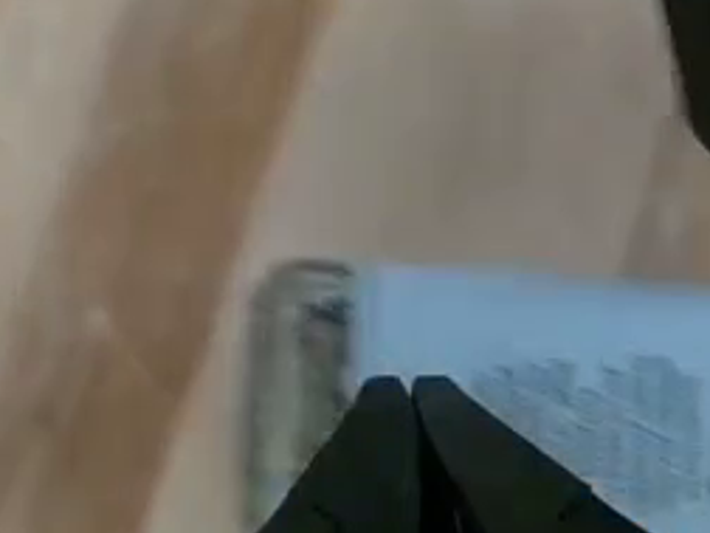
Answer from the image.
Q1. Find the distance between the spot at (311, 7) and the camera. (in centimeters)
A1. 16.9 cm

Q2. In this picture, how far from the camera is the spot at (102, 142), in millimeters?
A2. 158 mm

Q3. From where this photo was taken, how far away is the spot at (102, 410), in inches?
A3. 6.0 in

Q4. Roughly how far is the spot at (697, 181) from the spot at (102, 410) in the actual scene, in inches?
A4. 4.7 in

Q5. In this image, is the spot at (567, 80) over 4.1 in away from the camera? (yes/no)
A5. yes

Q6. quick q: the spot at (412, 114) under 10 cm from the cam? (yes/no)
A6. no

